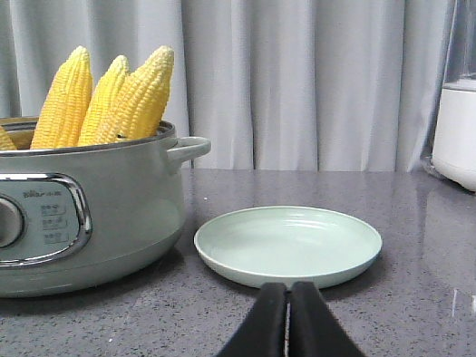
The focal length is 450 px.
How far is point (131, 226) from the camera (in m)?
0.393
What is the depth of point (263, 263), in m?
0.452
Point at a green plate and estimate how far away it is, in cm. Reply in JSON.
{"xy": [288, 243], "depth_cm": 50.4}
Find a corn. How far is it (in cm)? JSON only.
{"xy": [63, 99], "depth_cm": 49.8}
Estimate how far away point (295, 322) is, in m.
0.098
